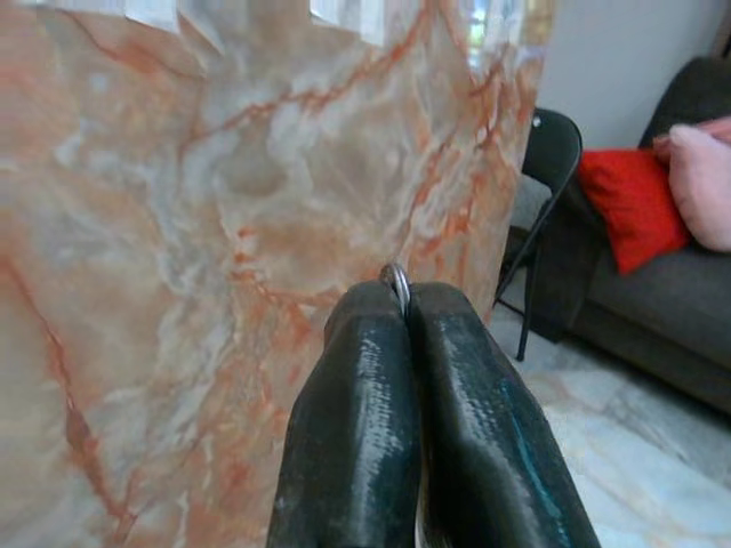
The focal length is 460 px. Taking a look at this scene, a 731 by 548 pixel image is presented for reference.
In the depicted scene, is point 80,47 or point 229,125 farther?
point 229,125

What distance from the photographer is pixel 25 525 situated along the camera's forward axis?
0.331m

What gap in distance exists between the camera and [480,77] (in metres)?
0.578

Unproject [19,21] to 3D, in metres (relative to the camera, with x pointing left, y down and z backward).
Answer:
(0.171, -0.123, -0.230)

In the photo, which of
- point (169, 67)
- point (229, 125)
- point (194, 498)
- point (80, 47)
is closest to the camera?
point (80, 47)

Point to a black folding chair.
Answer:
(548,172)

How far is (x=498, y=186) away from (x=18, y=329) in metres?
0.636

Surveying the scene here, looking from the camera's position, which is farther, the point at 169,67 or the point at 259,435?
the point at 259,435

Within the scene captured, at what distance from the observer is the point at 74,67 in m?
0.253

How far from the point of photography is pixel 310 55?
370 millimetres

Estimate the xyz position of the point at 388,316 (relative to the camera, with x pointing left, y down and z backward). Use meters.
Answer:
(-0.004, 0.008, -0.073)

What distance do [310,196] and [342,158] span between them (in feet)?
0.166

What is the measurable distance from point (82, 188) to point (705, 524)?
1.272 m

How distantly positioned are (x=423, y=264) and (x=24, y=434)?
1.513 feet

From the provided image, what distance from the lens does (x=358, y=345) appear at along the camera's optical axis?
65mm

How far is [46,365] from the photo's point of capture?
300 millimetres

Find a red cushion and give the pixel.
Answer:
(634, 200)

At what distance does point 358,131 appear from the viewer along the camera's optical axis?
44.3 cm

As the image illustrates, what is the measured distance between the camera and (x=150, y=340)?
35.2cm

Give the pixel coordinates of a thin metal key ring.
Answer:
(396, 276)
